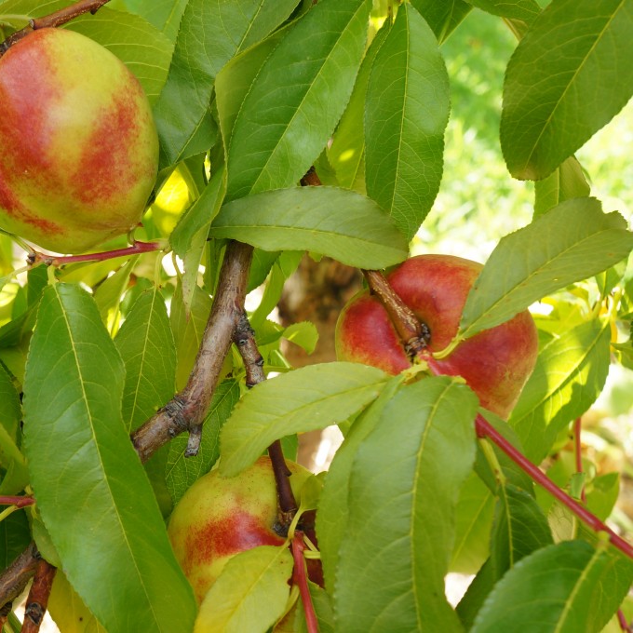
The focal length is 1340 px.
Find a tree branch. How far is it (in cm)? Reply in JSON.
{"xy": [204, 363], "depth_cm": 44.3}
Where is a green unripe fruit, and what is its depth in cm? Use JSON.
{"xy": [60, 141], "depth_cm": 41.8}
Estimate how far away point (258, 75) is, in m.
0.441
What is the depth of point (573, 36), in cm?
43.0
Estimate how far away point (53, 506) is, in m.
0.399
